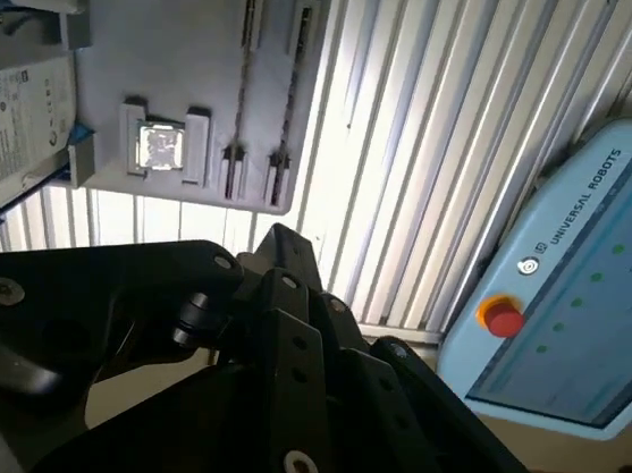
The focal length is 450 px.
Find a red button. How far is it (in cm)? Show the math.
Pixel: (504, 321)
Edges: (490, 307), (516, 333)
Span in pixels = √((516 − 490)² + (333 − 307)²) = 37 px
Real span ≈ 3.1 cm
Distance = focal length × real span / span in pixels = 450 × 3.1 / 37 = 37.7 cm
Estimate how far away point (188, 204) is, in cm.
37.7
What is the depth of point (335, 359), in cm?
10.1
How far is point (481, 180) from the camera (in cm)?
36.4
